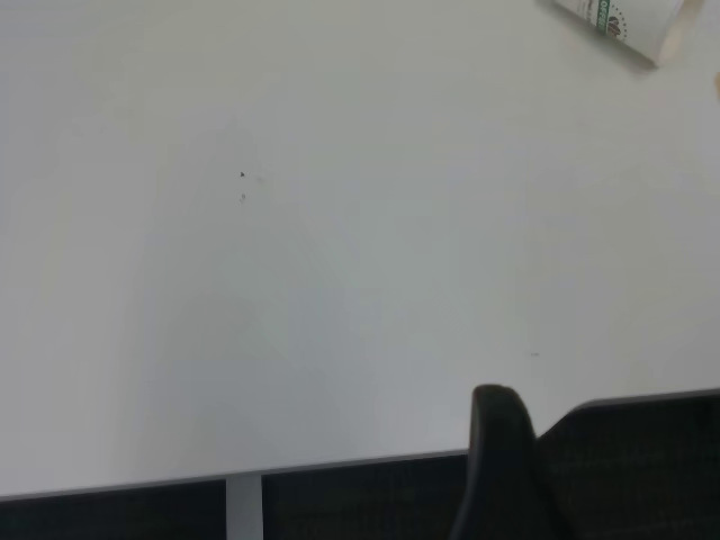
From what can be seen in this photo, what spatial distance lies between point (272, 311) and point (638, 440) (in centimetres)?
97.8

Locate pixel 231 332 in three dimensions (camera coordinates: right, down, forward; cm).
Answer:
(-9.8, 3.9, 49.5)

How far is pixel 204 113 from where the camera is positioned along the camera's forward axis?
1.895ft

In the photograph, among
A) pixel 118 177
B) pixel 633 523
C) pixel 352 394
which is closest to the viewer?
pixel 352 394

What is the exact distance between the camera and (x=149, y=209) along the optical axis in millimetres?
536

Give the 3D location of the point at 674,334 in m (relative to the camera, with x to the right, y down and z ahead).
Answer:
(0.223, 0.041, 0.507)

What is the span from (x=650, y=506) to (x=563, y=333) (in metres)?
0.88

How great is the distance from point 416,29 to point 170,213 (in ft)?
0.91

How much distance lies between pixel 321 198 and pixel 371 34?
17.8 centimetres

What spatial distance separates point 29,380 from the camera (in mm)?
475

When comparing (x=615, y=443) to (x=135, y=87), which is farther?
(x=615, y=443)

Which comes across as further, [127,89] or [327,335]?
[127,89]

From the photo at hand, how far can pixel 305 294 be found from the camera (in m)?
0.51

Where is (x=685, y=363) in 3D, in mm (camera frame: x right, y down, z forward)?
(227, 61, 497)

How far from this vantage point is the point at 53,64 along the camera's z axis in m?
0.59

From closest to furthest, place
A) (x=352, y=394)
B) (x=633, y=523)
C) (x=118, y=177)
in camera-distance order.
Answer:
(x=352, y=394) < (x=118, y=177) < (x=633, y=523)

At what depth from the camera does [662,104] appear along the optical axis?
60.0cm

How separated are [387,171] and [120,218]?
21.1 cm

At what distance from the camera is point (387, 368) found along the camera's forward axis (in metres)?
0.49

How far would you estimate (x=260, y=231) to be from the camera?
0.53 meters

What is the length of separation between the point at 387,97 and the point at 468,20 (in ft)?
0.38

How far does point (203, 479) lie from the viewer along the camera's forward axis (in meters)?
0.45

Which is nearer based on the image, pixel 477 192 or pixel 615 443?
pixel 477 192
